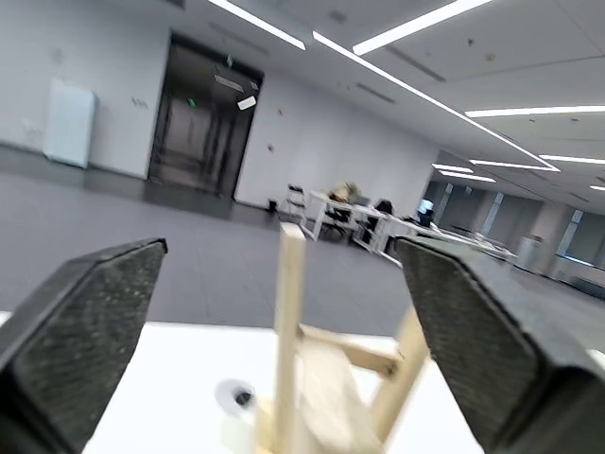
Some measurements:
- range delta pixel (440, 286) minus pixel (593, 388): 0.030 meters
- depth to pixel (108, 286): 0.068 meters
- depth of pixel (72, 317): 0.057 meters
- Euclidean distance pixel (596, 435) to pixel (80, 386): 0.092 meters
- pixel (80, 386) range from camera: 0.060 meters
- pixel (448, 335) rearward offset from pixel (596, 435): 0.027 meters
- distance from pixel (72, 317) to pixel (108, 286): 0.012 meters
